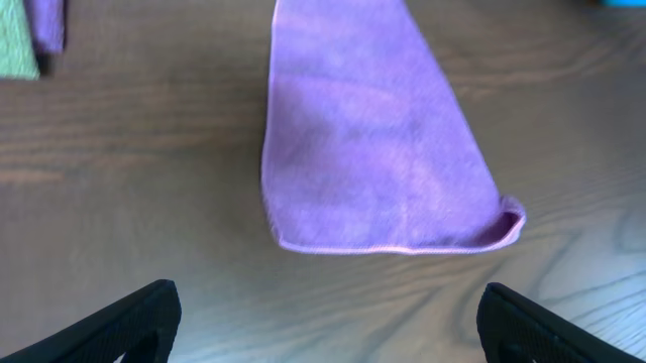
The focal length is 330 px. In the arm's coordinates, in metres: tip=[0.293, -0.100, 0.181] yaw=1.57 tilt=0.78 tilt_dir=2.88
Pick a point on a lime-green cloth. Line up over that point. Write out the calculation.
Lime-green cloth: at (18, 67)
Going straight down, the gripper lands at: (267, 285)
Offset right in the image: about -0.196 m
Offset up in the image: about 0.156 m
Image right, in the arm's axes = (cos(yaw), sin(yaw)) = (cos(1.57), sin(1.57)) = (0.001, 1.000)
Image up, in the arm's axes = (-sin(yaw), cos(yaw)) = (-1.000, 0.001)
Move = offset right * image right + offset up * image up = -0.196 * (0.001, 1.000) + 0.156 * (-1.000, 0.001) = (-0.156, -0.196) m
Target = tip + move = (0.293, -0.100) + (-0.156, -0.196) = (0.137, -0.296) m
Distance to move = sqrt((-0.156)^2 + (-0.196)^2) = 0.251 m
Lined up before moving (within 0.02 m)? 0.251 >= 0.02, so no
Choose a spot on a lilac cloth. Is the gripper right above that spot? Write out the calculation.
Lilac cloth: at (380, 187)
Going straight down, the gripper lands at: (267, 285)
Offset right in the image: about 0.100 m
Offset up in the image: about 0.090 m
Image right, in the arm's axes = (cos(yaw), sin(yaw)) = (cos(1.57), sin(1.57)) = (0.001, 1.000)
Image up, in the arm's axes = (-sin(yaw), cos(yaw)) = (-1.000, 0.001)
Move = offset right * image right + offset up * image up = 0.100 * (0.001, 1.000) + 0.090 * (-1.000, 0.001) = (-0.090, 0.100) m
Target = tip + move = (0.293, -0.100) + (-0.090, 0.100) = (0.203, 0.000) m
Distance to move = sqrt((-0.090)^2 + 0.100^2) = 0.135 m
Lined up (within 0.02 m)? 0.135 >= 0.02, so no
